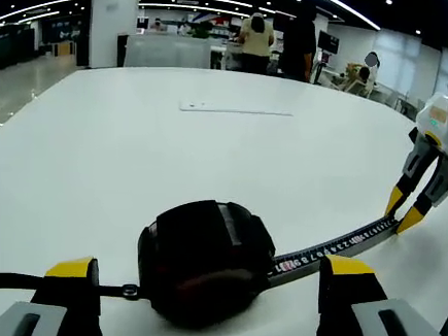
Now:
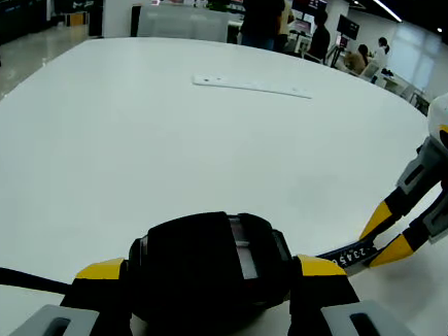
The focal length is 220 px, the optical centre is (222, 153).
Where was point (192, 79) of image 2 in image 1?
[179, 106]
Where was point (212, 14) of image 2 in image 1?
[195, 41]
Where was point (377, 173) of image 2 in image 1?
[363, 178]
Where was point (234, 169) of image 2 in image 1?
[225, 186]
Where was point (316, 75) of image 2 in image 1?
[301, 94]
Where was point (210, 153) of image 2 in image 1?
[202, 172]
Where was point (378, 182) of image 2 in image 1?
[364, 187]
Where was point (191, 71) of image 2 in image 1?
[178, 98]
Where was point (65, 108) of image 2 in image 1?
[61, 137]
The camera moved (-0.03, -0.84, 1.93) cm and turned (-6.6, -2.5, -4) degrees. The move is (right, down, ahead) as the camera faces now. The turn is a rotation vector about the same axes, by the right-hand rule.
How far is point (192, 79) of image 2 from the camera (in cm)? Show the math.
Match in image 1: (179, 106)
Lens distortion: small
Without the rotation = (179, 106) rotated by (6.6, 2.5, 4) degrees = (192, 77)
Disparity in y = 77 − 79 = -2 px, too small to triangulate
Depth ≈ 43.4 cm
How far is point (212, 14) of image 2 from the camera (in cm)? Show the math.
Match in image 1: (195, 41)
Lens distortion: too large to triangulate
Depth ≈ 100.9 cm
